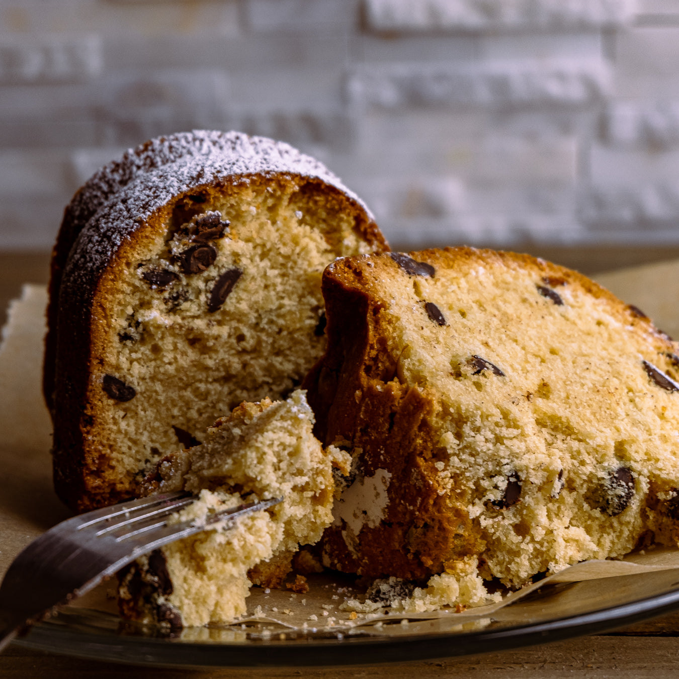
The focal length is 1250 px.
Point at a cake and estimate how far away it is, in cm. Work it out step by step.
Pixel: (184, 300)
Endpoints: (54, 481), (293, 150)
Span in the image = √((293 - 54)² + (481 - 150)²) = 408 px
Physical span ≈ 10.5 cm
Depth = focal length × physical span / span in the image = 1250 × 10.5 / 408 = 32.2 cm
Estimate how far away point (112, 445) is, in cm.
31.9
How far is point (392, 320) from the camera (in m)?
0.290
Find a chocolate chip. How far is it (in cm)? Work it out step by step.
Pixel: (617, 492)
Endpoints: (608, 515), (626, 467)
Span in the image = √((626 - 608)² + (515 - 467)²) = 51 px
Physical span ≈ 1.1 cm
Depth = focal length × physical span / span in the image = 1250 × 1.1 / 51 = 27.0 cm
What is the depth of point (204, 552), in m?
0.254
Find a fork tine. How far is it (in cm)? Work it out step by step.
Pixel: (193, 526)
Endpoints: (116, 541), (281, 500)
Span in the image = √((281 - 116)² + (541 - 500)²) = 170 px
Physical span ≈ 3.4 cm
Depth = focal length × physical span / span in the image = 1250 × 3.4 / 170 = 25.0 cm
